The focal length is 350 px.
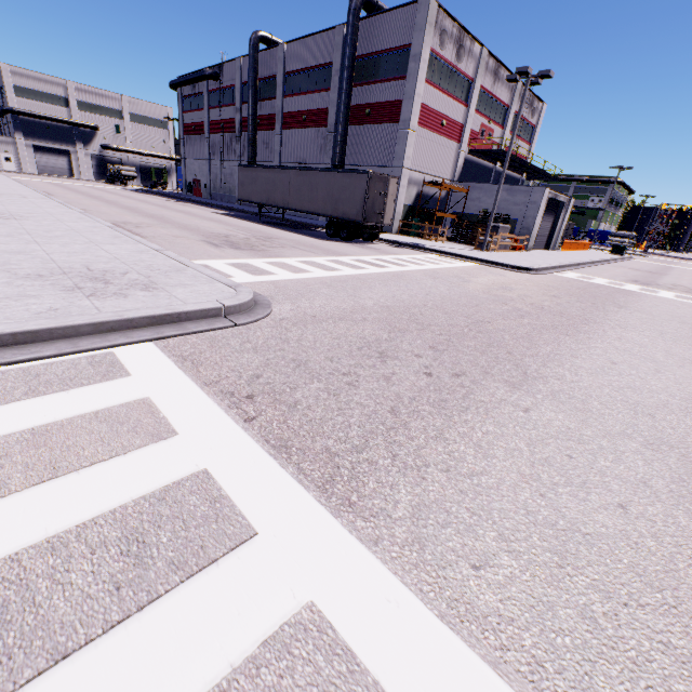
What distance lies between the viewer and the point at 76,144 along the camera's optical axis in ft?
201

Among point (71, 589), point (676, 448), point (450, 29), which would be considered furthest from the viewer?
point (450, 29)

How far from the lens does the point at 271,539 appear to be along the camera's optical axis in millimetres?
2447

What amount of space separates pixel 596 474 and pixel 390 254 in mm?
15723

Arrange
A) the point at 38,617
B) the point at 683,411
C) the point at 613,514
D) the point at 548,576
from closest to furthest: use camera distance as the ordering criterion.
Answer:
the point at 38,617
the point at 548,576
the point at 613,514
the point at 683,411

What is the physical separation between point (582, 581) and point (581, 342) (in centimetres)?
666

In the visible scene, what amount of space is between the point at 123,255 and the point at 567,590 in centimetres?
1062

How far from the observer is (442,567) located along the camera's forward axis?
2.41 metres

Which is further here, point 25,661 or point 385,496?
point 385,496

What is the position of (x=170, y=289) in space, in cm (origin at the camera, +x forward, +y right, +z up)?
(676, -343, 111)

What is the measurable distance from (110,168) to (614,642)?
80.7 meters

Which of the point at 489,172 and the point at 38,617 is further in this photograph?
the point at 489,172

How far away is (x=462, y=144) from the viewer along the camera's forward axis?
30734 millimetres

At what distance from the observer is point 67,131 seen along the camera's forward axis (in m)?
60.1

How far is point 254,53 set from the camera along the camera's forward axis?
33.6 m

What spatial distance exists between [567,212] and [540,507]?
3828cm

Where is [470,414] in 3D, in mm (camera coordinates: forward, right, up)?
(4324, 1561, -858)

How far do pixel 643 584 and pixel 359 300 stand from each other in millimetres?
7164

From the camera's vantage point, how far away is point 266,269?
10.8 metres

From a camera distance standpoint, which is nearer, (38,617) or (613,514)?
(38,617)

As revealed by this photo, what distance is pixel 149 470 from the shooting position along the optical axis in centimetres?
288

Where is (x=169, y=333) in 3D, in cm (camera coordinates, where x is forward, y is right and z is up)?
(530, -271, 19)

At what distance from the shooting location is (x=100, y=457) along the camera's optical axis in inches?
116
